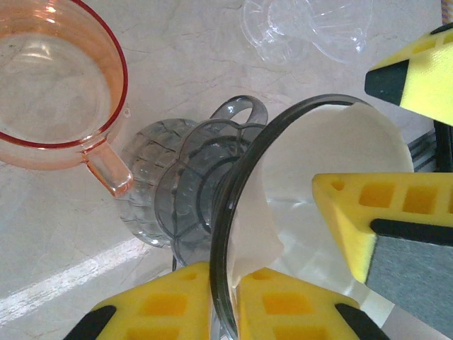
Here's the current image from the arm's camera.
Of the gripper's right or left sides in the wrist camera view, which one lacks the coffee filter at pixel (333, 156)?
left
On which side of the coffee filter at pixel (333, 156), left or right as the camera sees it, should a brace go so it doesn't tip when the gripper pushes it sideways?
right
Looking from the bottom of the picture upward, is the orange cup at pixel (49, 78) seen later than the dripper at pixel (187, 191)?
yes
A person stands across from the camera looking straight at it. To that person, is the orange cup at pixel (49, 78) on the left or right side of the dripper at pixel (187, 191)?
right
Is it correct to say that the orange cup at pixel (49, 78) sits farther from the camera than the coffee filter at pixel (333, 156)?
yes
